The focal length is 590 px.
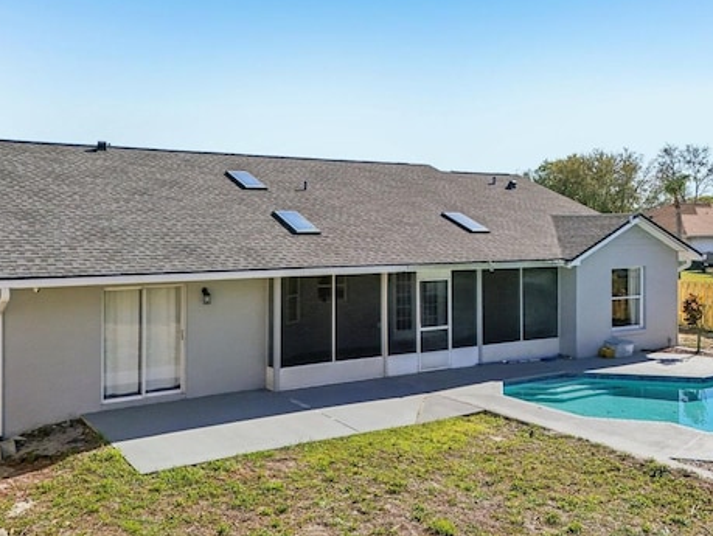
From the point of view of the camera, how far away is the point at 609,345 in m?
17.2

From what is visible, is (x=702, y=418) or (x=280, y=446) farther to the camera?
(x=702, y=418)

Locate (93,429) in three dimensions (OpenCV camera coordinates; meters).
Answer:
(-4.41, 2.70, 9.90)

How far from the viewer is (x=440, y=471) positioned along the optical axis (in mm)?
8629

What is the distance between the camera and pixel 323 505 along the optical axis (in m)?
7.41

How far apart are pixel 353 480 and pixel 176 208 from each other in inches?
307

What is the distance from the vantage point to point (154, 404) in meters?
11.4

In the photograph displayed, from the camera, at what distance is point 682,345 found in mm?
19025

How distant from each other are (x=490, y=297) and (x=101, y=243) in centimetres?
981

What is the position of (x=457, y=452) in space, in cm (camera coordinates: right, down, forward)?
(153, 282, 943)

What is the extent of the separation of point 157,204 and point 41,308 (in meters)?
4.01

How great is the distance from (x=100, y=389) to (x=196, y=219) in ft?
13.7

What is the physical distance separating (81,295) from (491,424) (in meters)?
7.67

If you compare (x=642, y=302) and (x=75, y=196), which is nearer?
(x=75, y=196)

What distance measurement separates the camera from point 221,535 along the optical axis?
6.62 meters

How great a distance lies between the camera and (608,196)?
4836cm

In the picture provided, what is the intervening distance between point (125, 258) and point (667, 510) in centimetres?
905

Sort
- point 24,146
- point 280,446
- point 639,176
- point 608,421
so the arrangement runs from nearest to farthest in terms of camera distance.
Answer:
point 280,446 < point 608,421 < point 24,146 < point 639,176

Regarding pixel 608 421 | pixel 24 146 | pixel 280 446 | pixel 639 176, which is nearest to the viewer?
pixel 280 446

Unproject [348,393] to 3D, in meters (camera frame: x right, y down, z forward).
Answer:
(-0.18, 2.62, 12.67)

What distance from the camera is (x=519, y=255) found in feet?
52.1

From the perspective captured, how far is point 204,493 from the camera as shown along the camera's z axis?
25.2 feet

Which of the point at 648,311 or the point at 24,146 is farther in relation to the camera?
the point at 648,311
